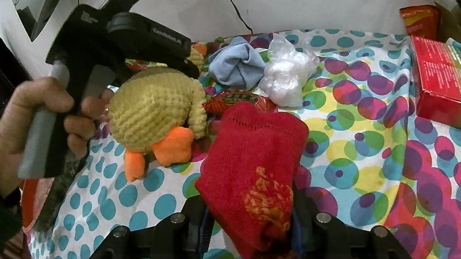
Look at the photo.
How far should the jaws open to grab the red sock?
It measures about 4.5 cm.
